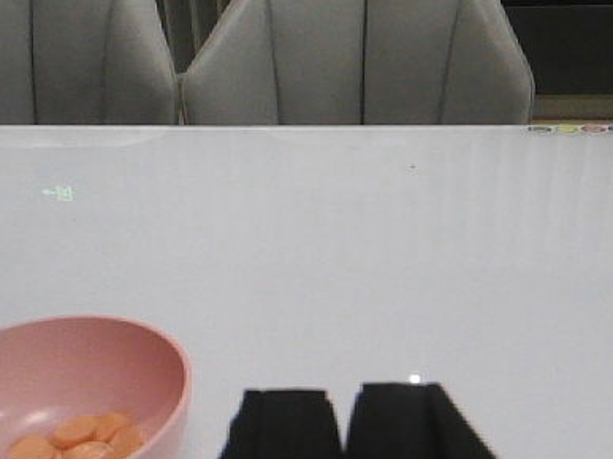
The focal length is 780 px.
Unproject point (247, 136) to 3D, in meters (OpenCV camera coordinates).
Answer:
(-0.064, -0.101, 0.855)

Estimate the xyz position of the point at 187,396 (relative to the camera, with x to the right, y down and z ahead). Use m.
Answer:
(-0.051, 0.072, 0.337)

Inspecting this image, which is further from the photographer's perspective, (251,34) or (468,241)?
(251,34)

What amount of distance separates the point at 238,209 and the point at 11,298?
0.203 m

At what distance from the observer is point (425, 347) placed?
0.468 metres

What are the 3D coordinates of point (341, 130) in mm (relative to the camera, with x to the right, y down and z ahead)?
(39, -110, 868)

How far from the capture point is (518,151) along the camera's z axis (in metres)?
0.780

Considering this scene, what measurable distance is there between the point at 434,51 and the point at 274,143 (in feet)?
1.208

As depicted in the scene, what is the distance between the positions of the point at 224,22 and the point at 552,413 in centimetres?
83.8

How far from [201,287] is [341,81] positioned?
2.168 ft

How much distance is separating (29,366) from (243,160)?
416mm

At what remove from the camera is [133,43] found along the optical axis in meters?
1.098

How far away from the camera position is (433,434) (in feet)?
0.332

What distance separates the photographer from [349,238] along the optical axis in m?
0.612

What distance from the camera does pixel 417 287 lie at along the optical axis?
53.7 cm

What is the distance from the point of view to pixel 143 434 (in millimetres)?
387

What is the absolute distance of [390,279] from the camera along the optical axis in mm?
548

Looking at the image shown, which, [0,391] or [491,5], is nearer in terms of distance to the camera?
[0,391]

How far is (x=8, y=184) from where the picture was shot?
749mm

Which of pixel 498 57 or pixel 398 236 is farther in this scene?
pixel 498 57

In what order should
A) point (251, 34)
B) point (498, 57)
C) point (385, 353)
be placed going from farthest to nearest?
point (251, 34) > point (498, 57) > point (385, 353)

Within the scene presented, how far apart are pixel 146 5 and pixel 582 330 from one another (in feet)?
2.792

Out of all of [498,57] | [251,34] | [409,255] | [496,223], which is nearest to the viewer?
[409,255]
